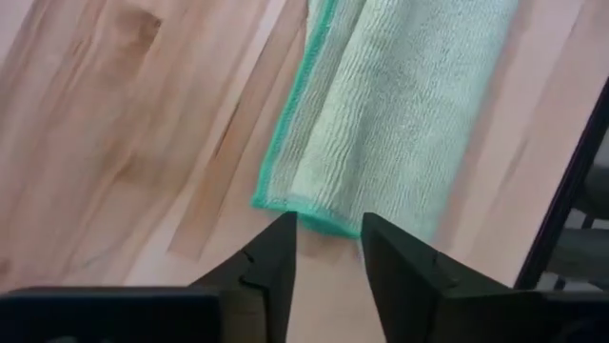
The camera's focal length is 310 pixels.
Query: Quick one: depth of the spot at pixel (551, 109) (centimeters)? Round it.
Result: 21 centimetres.
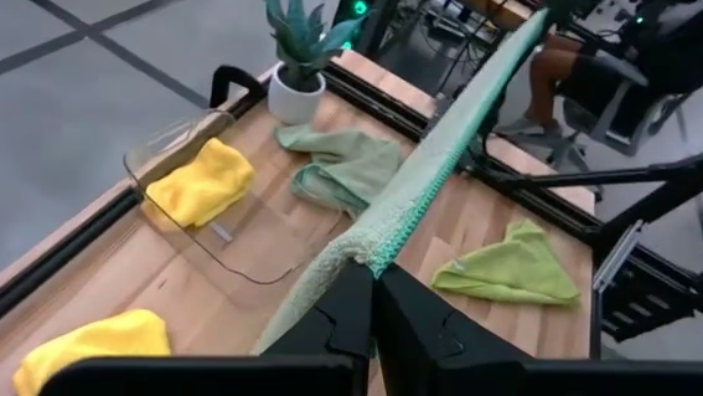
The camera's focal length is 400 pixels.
Query: Quick one: depth of the spot at pixel (118, 88) (centimeters)? Round it.
Result: 178 centimetres.
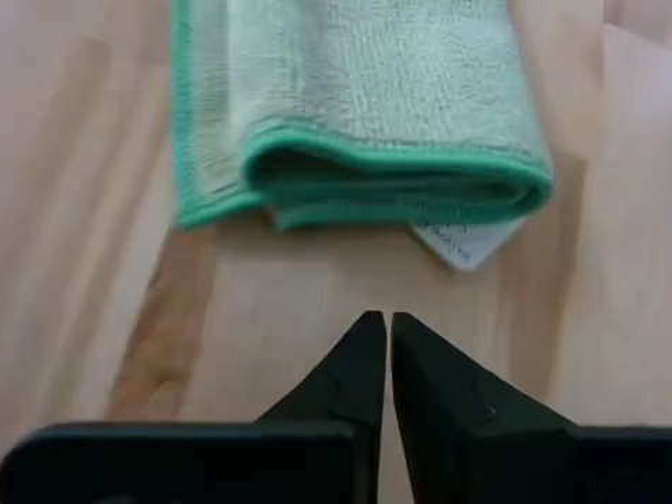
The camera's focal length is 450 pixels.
Query: Quick one: depth of the spot at pixel (539, 37) (centimeters)? Round it.
Result: 17 centimetres.
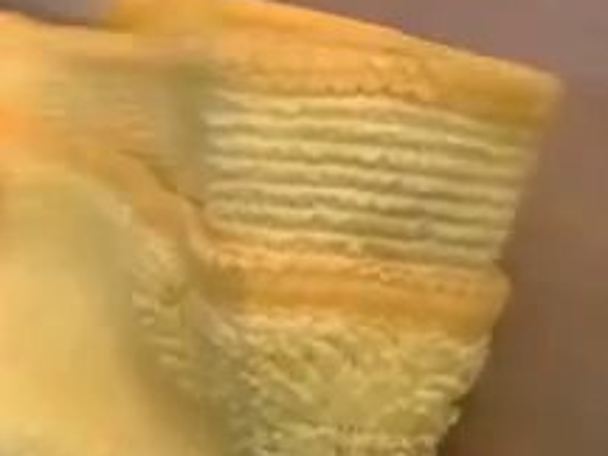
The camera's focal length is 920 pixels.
Query: Quick one: depth of the spot at pixel (218, 144) (centimeters)? Round it.
Result: 10 centimetres.
